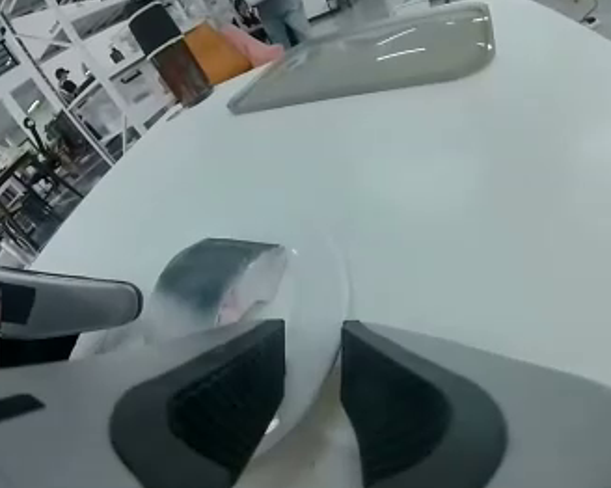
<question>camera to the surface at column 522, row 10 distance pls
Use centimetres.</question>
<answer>22.9 cm.</answer>
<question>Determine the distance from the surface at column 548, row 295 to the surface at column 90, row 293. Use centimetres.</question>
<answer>22.6 cm.</answer>
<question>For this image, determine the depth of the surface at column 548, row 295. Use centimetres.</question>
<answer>9.4 cm.</answer>
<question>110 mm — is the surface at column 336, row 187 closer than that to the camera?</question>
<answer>Nope.</answer>
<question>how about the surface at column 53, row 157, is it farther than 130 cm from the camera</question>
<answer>Yep.</answer>
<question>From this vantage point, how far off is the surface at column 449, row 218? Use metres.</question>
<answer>0.135 m.</answer>
